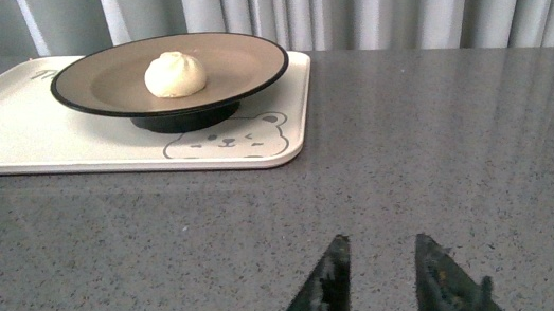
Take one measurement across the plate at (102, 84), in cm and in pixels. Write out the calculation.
Actual size ≈ 20.5 cm
Edge pixels: (52, 94), (281, 75)
Size in the image = √((281 − 52)² + (94 − 75)²) = 230 px
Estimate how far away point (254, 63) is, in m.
0.483
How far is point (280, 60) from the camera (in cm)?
45.3
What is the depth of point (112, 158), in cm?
37.8
